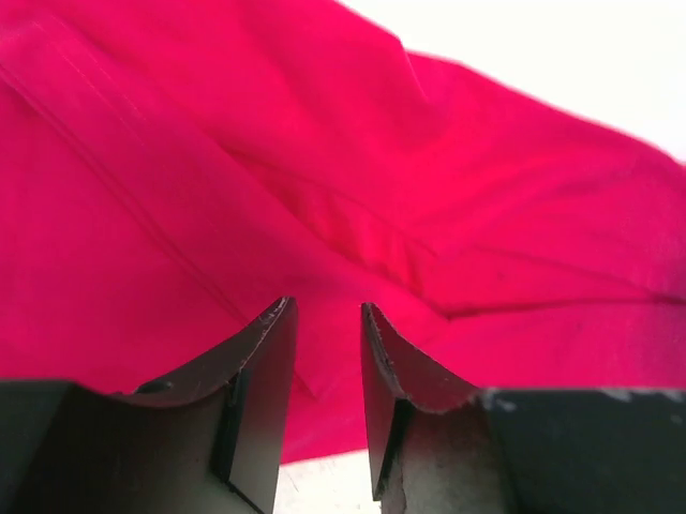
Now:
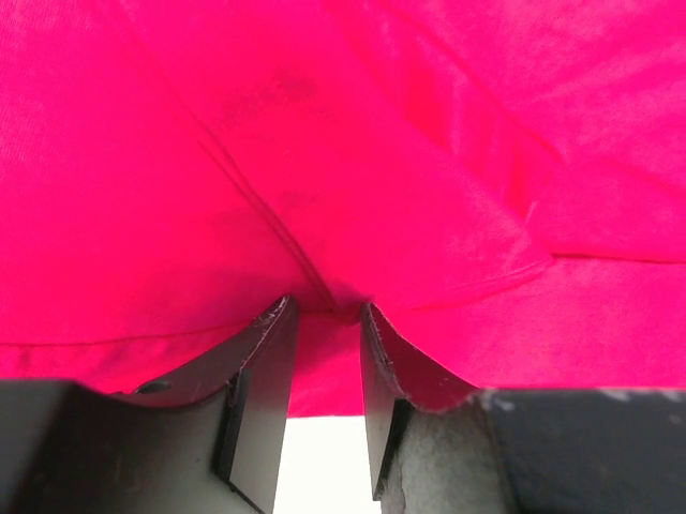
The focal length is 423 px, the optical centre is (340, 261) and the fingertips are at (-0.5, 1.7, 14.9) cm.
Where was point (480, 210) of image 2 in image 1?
[393, 298]
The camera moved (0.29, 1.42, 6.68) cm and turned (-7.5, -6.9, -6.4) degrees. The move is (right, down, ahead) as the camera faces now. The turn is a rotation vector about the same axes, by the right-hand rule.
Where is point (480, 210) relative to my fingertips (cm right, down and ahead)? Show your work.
In image 1: (393, 298)
Lens distortion: small
With the camera's turn undone = (393, 298) rotated by (7.5, 6.9, 6.4) degrees = (444, 251)
Parallax in y = 251 - 210 = 41 px
Pixels from centre = 251 - 261 = -10 px
Depth = (focal length × move down - pixels from centre × move ahead) / parallax = (423 × 1.42 - (-10) × 6.68) / 41 = (600.66 - (-66.8)) / 41 = 667.46 / 41 = 16.3 cm
Right of the camera = (x - centre x) × depth / focal length = (480 - 340) × 16.3 / 423 = 5.4 cm
Down from the camera = (y - centre y) × depth / focal length = (210 - 261) × 16.3 / 423 = -2.0 cm
From the fingertips = (right, down, depth) - fingertips = (5.4, -2.0, 16.3) - (-0.5, 1.7, 14.9) = (5.9, -3.7, 1.4) cm
Between the fingers? no
